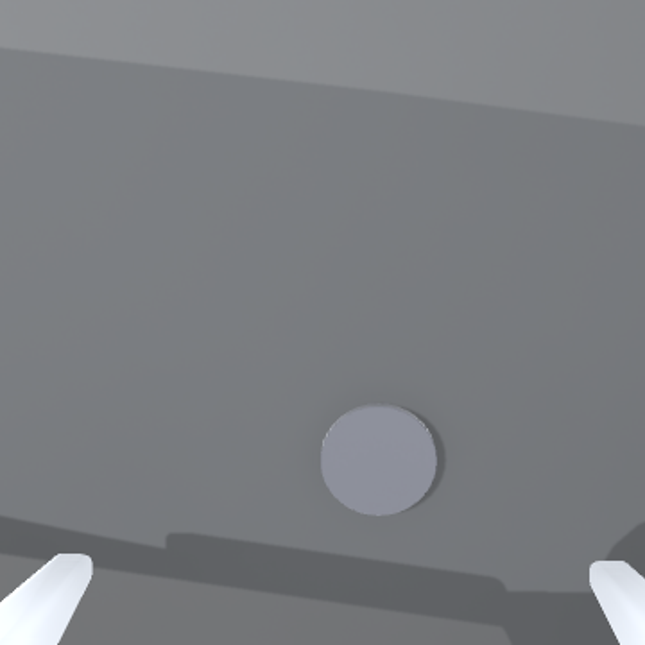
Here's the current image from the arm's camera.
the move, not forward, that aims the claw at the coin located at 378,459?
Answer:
Just 0.7 cm right and 1.5 cm up.
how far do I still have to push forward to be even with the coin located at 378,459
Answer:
Roughly 1.3 cm ahead of the tips.
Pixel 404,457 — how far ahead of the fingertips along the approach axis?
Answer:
Pixel 404,457 is 1.3 cm ahead.
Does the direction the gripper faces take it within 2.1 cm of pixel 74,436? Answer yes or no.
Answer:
no
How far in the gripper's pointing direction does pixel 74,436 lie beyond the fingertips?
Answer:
Roughly 1.5 cm ahead of the tips.
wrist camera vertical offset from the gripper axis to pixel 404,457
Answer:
Go 1.5 cm up.
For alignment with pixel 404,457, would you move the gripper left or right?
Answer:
For pixel 404,457, it's right.
